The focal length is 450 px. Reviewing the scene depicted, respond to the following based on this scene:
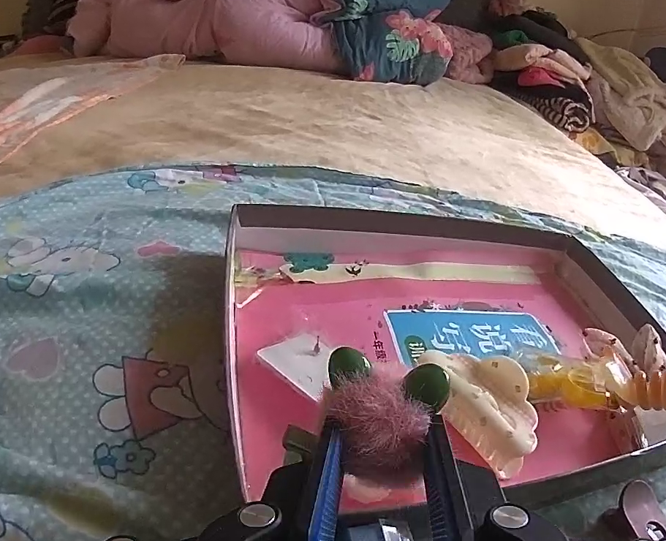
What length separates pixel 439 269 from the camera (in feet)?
1.132

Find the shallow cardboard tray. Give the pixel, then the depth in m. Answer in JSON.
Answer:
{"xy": [229, 325], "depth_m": 0.215}

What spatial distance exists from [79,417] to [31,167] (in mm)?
365

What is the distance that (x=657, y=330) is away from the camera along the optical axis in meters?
0.274

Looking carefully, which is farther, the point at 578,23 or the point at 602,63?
the point at 578,23

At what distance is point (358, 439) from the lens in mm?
107

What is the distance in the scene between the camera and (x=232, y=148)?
0.490 m

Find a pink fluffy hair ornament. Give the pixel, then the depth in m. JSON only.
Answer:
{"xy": [377, 424], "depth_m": 0.108}

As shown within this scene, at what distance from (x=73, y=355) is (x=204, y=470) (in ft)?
0.334

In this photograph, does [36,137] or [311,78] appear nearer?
[36,137]

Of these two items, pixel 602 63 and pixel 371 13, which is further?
pixel 602 63

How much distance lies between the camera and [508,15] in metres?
1.589

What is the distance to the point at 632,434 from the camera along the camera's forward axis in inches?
7.83

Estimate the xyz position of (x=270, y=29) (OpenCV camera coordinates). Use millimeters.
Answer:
(-170, -609, 1016)

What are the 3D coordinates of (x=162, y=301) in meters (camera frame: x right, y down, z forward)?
(-0.104, 0.017, 0.261)

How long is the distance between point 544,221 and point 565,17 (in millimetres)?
2116

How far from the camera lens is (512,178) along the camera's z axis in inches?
24.50

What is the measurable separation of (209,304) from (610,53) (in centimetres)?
206.0

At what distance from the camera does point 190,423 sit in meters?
0.196
